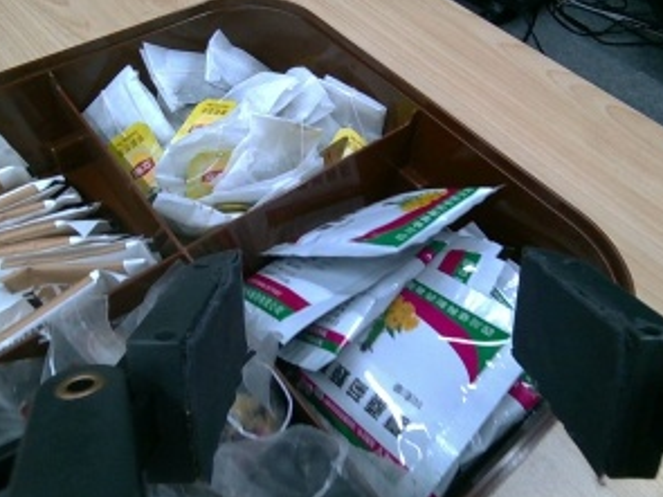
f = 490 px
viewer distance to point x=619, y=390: 67 mm
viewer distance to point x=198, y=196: 217 mm
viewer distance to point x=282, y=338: 162 mm
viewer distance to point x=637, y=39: 1505 mm
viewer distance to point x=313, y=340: 171 mm
